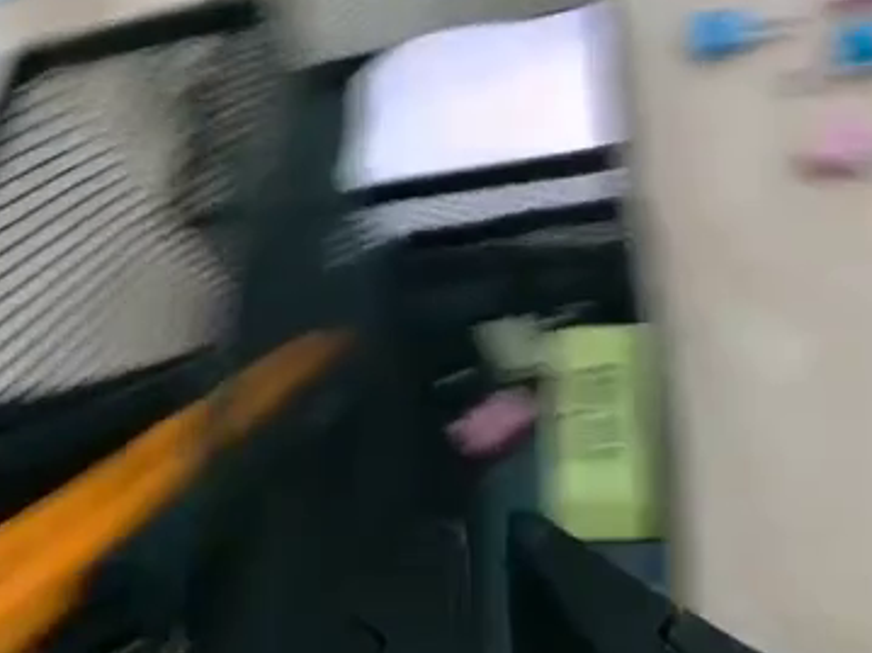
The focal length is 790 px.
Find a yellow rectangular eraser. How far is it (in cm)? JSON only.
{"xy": [601, 447], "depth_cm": 18.2}
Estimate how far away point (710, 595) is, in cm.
16.2
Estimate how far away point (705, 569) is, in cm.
16.5
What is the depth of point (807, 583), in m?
0.16
